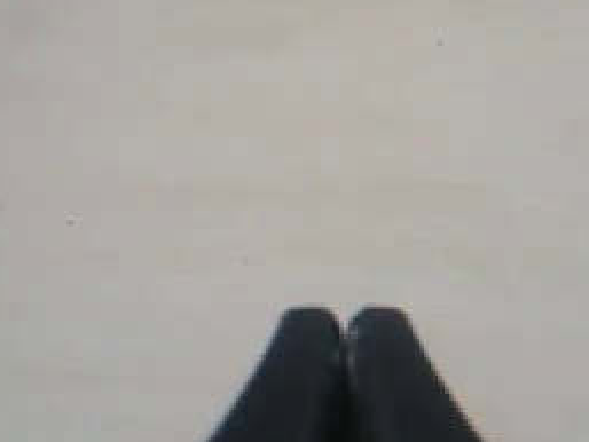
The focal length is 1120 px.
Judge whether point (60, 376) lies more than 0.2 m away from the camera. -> Yes
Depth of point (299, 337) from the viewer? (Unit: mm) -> Its depth is about 110 mm.
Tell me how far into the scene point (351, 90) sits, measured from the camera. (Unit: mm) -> The camera is 463 mm from point (351, 90).
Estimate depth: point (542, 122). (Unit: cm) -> 44 cm.
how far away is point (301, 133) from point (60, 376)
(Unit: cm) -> approx 14 cm
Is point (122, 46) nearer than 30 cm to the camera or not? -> No
